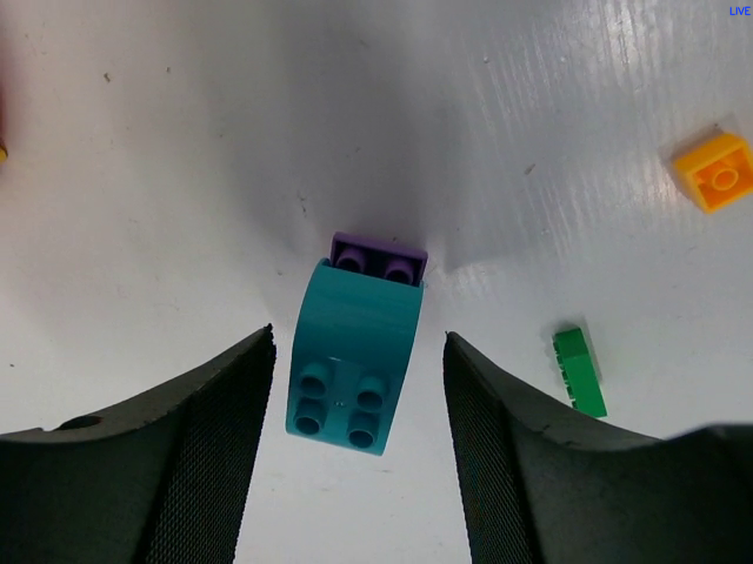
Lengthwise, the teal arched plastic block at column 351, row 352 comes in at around 52 mm.
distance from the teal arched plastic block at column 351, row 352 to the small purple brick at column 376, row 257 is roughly 46 mm
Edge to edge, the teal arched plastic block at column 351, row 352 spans 32 mm.
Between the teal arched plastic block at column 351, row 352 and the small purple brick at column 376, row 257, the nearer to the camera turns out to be the teal arched plastic block.
